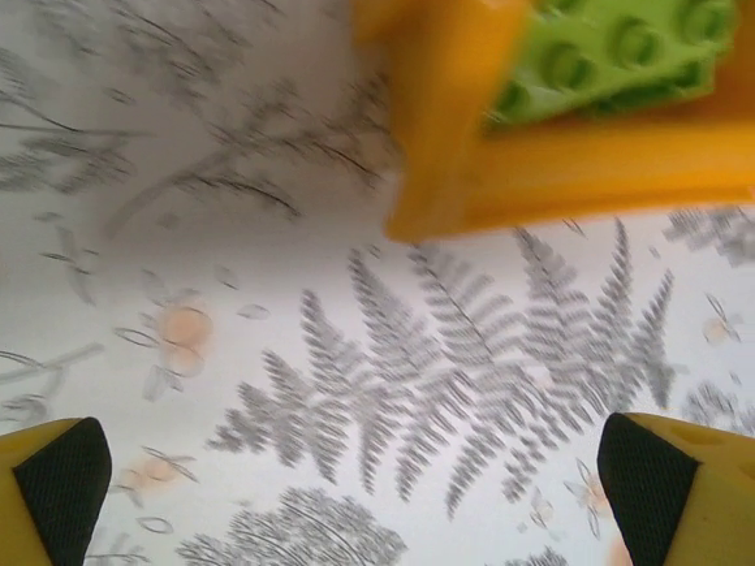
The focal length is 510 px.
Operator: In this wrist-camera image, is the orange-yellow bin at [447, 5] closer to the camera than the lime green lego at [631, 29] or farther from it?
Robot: closer
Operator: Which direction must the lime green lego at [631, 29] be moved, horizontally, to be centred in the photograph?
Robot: left
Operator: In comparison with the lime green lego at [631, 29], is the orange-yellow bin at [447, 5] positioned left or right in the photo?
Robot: left
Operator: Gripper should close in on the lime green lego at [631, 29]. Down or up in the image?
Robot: up
